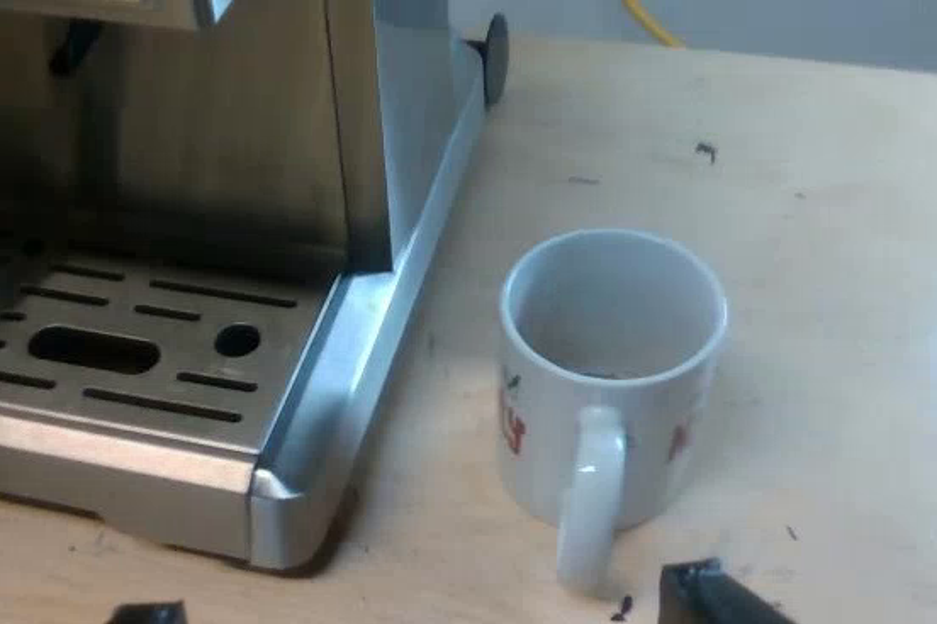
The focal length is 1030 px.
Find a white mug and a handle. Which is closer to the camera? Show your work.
White mug: at (610, 312), depth ≈ 42.8 cm
Handle: at (591, 501), depth ≈ 35.4 cm
Compare the depths: 35.4 < 42.8
Closer to the camera: handle
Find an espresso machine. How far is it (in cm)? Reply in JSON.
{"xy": [146, 221], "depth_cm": 46.8}
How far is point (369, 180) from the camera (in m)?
0.425
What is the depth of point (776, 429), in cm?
45.9
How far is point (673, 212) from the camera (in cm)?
55.3
